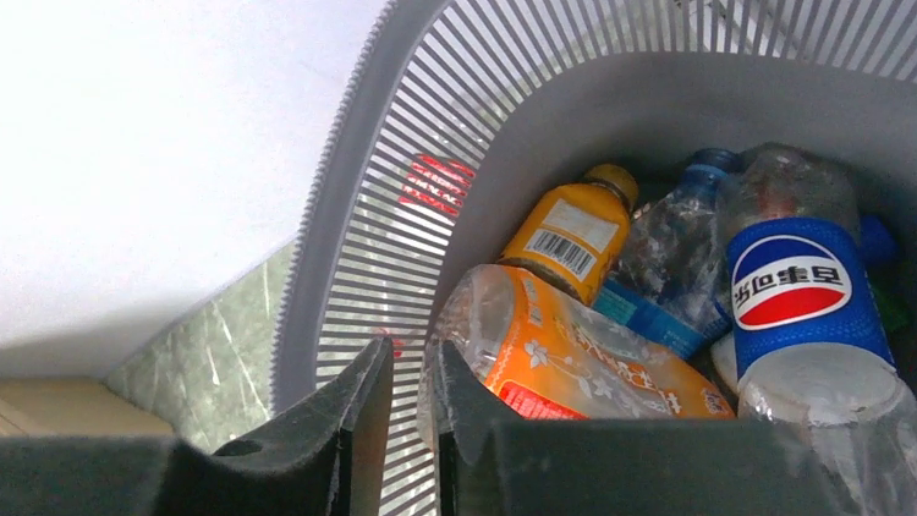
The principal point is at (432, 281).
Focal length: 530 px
[request] In cm, what are the coordinates of the blue label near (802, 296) in a camera-aligned frame (x right, y down, z forward) whose origin is the gripper's fingertip point?
[reply] (16.1, -1.2, 7.2)
[request] Taking the point where the gripper's fingers meet when closed as the origin, give the x, y, z location of the bottle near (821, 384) in cm along the camera axes, x right, y down, z forward.
[reply] (15.2, 2.0, 4.8)
